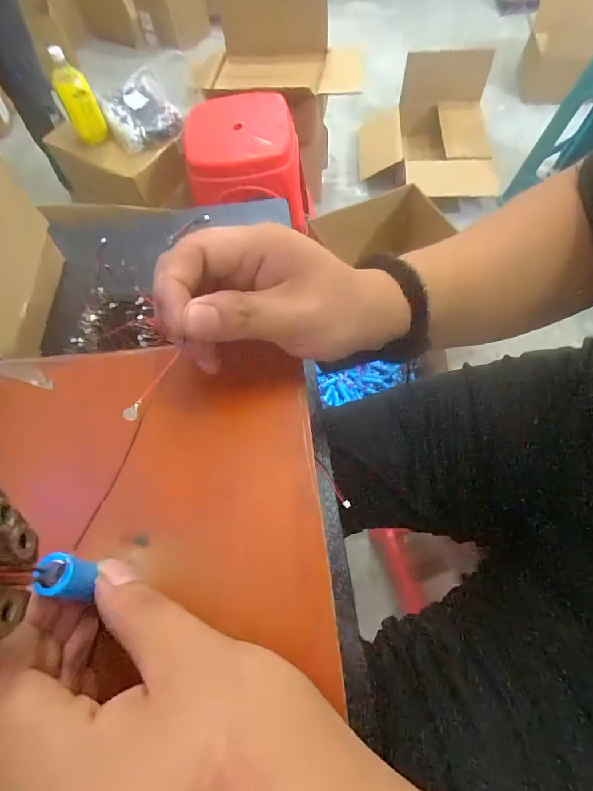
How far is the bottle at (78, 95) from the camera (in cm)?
98.6
